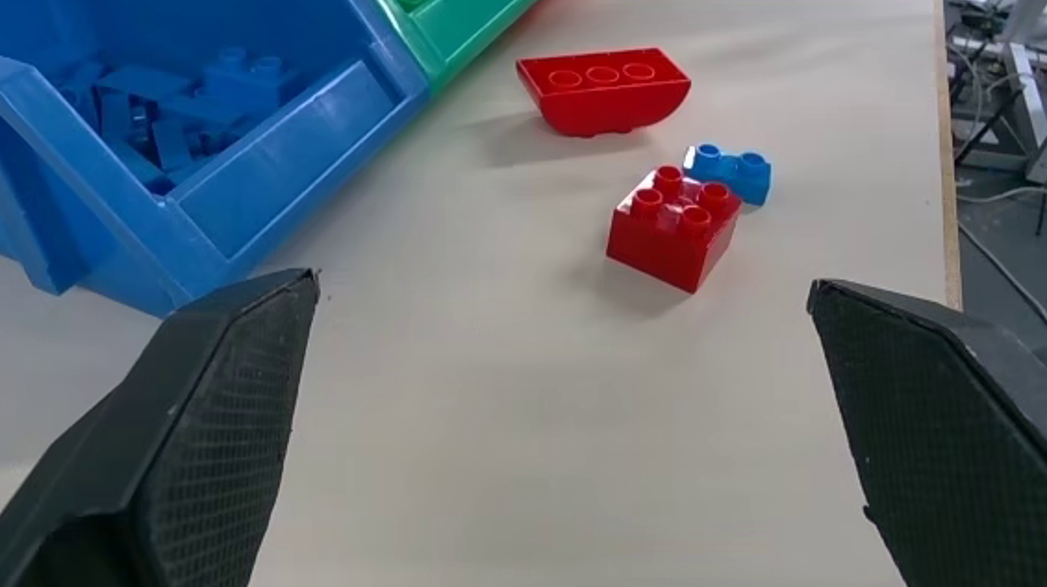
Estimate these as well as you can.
(1) If you cut out the small blue block at pixel 169,130 and the red block at pixel 675,223 and pasted them in a row keeping their left-to-right order, which would be leftmost, the small blue block at pixel 169,130 or the red block at pixel 675,223?
Solution: the small blue block
(2) If a laser pointer's dot moved from the small blue block at pixel 169,130 to the green block at pixel 449,8 on a screen displaying this picture, would it travel right or left?
Solution: right
(3) If the photo were rotated 90 degrees counterclockwise, would the green block at pixel 449,8 appear below or above the red block at pixel 675,223?
Solution: below
